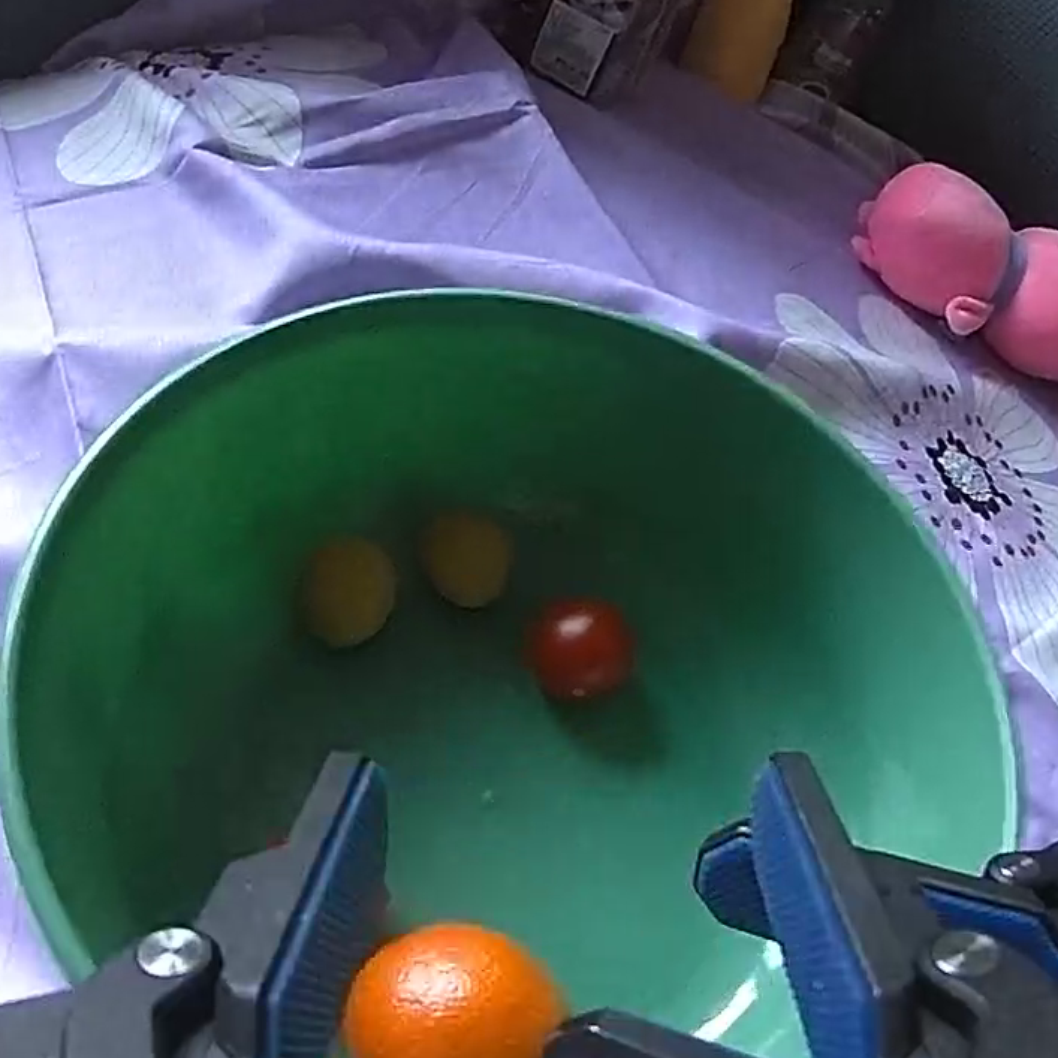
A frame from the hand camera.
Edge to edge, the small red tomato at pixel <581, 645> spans 28 mm.
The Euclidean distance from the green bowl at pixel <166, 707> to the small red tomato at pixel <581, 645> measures 105 mm.
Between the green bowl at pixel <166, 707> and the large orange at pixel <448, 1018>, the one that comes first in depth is the large orange.
